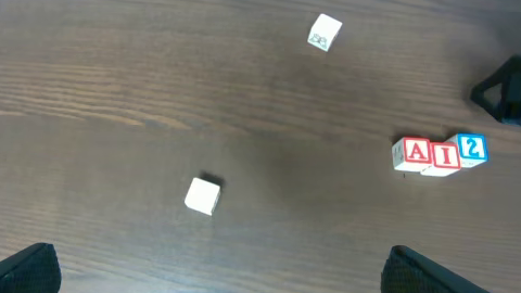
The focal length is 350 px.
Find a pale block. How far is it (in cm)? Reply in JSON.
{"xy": [204, 191], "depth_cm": 38.4}
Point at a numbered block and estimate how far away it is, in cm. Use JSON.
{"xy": [445, 166], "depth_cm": 38.1}
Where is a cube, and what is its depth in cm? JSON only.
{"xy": [411, 153], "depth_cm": 38.8}
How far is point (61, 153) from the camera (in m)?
0.44
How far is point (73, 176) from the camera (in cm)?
42.8
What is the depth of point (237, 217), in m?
0.40
